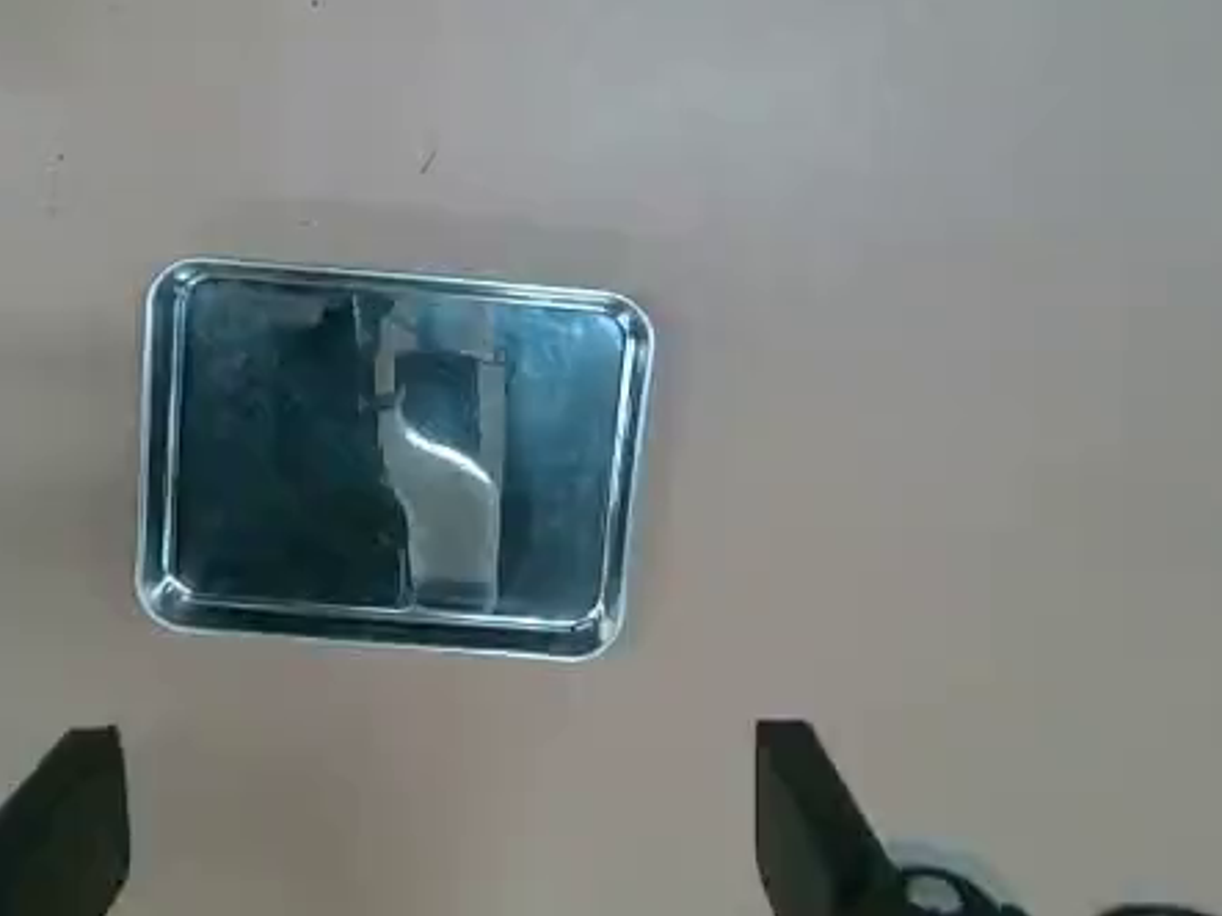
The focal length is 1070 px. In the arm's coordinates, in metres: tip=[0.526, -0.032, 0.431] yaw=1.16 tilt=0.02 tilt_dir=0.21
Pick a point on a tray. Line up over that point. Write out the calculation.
Tray: pixel (395, 462)
Spot straight below the gripper: (487, 356)
Gap right in the picture ~ -0.050 m
Gap up in the picture ~ -0.057 m
Picture right, in the arm's axes = (cos(yaw), sin(yaw)) = (cos(1.16), sin(1.16)) = (0.399, 0.917)
Picture up, in the arm's axes = (-sin(yaw), cos(yaw)) = (-0.917, 0.399)
Move = gap right * picture right + gap up * picture up = -0.050 * (0.399, 0.917) + (-0.057) * (-0.917, 0.399) = (0.032, -0.069) m
New position = tip + move = (0.526, -0.032) + (0.032, -0.069) = (0.558, -0.101) m
Length of the move = sqrt(0.032**2 + (-0.069)**2) = 0.076 m
Lined up to begin with (within 0.02 m)? 0.076 >= 0.02, so no
